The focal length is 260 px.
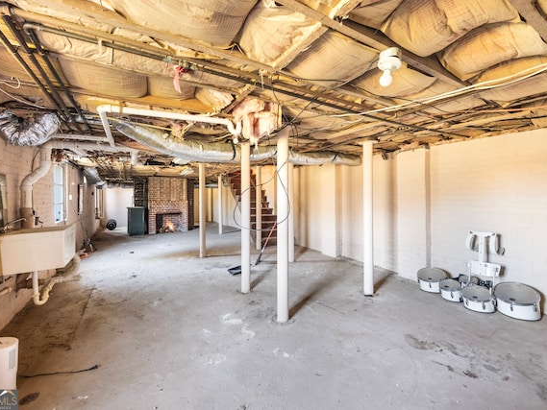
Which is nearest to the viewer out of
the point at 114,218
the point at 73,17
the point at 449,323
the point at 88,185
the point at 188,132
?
the point at 73,17

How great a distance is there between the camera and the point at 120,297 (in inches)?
136

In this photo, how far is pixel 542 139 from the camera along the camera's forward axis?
3123mm

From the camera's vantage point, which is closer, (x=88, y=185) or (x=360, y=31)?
(x=360, y=31)

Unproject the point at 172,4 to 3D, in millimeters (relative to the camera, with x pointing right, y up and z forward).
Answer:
(-443, 877, 1117)

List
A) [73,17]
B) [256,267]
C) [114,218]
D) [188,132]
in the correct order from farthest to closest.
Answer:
[114,218]
[256,267]
[188,132]
[73,17]

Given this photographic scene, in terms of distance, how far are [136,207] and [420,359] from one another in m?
9.14

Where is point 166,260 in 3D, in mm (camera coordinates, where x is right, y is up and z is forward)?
(-2258, -1171, 5389)

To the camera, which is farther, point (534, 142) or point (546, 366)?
point (534, 142)

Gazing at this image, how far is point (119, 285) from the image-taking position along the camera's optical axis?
389cm

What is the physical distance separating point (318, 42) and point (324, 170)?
15.0ft

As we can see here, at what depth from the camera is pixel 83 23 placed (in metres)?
1.26

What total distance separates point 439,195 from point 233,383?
12.7ft

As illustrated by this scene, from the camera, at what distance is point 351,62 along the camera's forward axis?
5.33 feet

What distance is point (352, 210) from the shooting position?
5.56m

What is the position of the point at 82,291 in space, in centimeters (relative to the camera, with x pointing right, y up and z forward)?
(-276, -124, 364)

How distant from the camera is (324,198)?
6.07 m

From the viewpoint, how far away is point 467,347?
243 centimetres

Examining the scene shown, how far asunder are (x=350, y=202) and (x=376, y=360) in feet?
12.3

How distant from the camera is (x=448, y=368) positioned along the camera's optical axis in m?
2.13

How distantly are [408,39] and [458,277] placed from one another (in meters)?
3.52

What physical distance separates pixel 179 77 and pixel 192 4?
68 centimetres

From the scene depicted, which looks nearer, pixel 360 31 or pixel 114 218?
pixel 360 31
